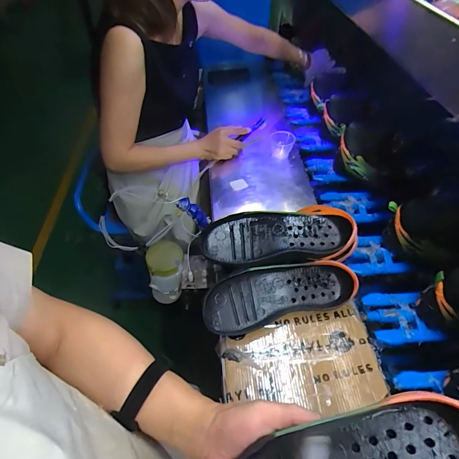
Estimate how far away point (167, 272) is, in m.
0.637
